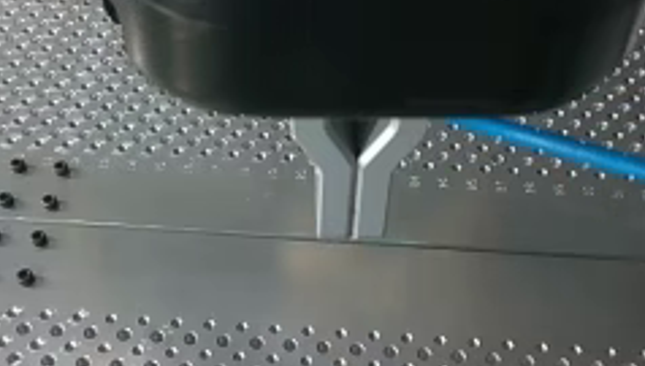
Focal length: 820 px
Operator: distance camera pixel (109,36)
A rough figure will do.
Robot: 0.66 m.
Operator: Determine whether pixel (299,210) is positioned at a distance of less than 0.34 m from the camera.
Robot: No.
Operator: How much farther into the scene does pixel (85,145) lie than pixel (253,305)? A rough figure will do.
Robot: 0.08 m.
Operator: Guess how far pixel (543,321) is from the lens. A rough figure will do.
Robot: 0.51 m.
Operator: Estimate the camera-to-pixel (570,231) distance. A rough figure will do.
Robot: 0.56 m.
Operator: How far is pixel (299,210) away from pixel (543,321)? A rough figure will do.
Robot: 0.17 m.
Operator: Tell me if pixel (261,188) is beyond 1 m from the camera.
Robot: No.
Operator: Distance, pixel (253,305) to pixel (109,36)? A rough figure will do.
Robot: 0.28 m.
